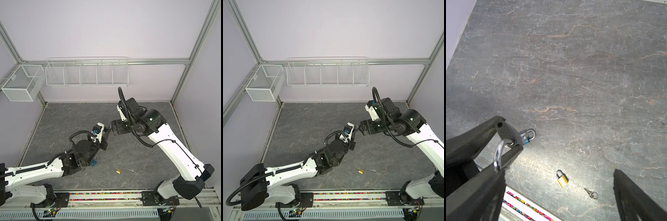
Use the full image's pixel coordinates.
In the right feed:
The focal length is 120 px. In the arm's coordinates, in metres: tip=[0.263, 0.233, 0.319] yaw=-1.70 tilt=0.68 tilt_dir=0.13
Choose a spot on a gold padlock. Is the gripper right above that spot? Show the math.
Gold padlock: at (562, 179)
Spot straight below the gripper: (577, 142)
Gap right in the image ≈ -0.050 m
Gap up in the image ≈ -0.103 m
Image right, in the arm's axes = (cos(yaw), sin(yaw)) = (cos(-1.70), sin(-1.70)) = (-0.129, -0.992)
Image up, in the arm's axes = (-sin(yaw), cos(yaw)) = (0.992, -0.129)
Move = gap right × image right + gap up × image up = -0.050 × (-0.129, -0.992) + (-0.103) × (0.992, -0.129) = (-0.096, 0.063) m
Goal = tip + move = (0.263, 0.233) + (-0.096, 0.063) = (0.167, 0.296) m
Distance to move = √((-0.096)² + 0.063²) = 0.115 m
Lined up (within 0.02 m)? 0.115 ≥ 0.02, so no
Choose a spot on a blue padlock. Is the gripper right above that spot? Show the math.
Blue padlock: at (527, 135)
Spot straight below the gripper: (577, 142)
Gap right in the image ≈ -0.168 m
Gap up in the image ≈ 0.022 m
Image right, in the arm's axes = (cos(yaw), sin(yaw)) = (cos(-1.70), sin(-1.70)) = (-0.129, -0.992)
Image up, in the arm's axes = (-sin(yaw), cos(yaw)) = (0.992, -0.129)
Move = gap right × image right + gap up × image up = -0.168 × (-0.129, -0.992) + 0.022 × (0.992, -0.129) = (0.043, 0.164) m
Goal = tip + move = (0.263, 0.233) + (0.043, 0.164) = (0.306, 0.397) m
Distance to move = √(0.043² + 0.164²) = 0.170 m
Lined up (within 0.02 m)? 0.170 ≥ 0.02, so no
